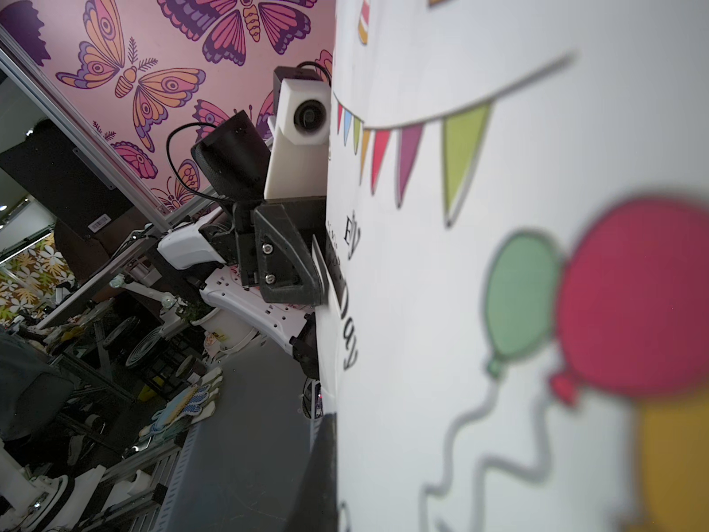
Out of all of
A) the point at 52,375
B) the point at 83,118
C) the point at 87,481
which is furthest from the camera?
the point at 52,375

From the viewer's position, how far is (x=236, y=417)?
26.86 inches

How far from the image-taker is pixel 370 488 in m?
0.066

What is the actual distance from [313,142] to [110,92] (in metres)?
0.666

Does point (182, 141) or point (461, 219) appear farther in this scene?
point (182, 141)

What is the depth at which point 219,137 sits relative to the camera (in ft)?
0.771

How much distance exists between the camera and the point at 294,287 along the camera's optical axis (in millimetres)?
197

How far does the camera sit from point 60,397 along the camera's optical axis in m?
1.969

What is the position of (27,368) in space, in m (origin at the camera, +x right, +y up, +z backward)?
(-2.126, -0.620, -1.840)

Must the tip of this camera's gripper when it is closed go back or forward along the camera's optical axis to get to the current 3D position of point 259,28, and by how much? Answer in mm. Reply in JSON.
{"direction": "forward", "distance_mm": 467}

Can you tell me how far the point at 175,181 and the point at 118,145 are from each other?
0.423ft

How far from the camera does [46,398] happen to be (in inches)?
74.57

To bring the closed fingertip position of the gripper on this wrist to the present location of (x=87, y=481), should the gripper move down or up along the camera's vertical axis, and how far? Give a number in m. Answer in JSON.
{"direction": "down", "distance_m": 0.465}

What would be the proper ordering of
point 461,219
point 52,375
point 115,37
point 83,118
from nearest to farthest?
point 461,219, point 115,37, point 83,118, point 52,375

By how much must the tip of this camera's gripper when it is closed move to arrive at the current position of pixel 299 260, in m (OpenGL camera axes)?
(-0.028, 0.053, -0.074)

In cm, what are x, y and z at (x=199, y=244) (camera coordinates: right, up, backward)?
(-17.9, 2.4, -33.5)

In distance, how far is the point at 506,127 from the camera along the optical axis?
43 mm

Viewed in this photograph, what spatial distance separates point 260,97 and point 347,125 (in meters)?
0.614

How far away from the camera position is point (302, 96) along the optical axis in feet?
0.563

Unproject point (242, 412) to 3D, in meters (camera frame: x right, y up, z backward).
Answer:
(-0.261, -0.316, -0.683)

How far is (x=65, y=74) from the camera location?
21.96 inches

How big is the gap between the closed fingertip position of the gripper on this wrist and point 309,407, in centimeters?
52.4

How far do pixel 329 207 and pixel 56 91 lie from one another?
0.780 meters

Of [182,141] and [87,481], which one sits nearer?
[182,141]

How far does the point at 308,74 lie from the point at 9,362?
275.3 centimetres

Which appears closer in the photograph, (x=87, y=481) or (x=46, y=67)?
(x=46, y=67)

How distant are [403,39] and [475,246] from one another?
0.046 m
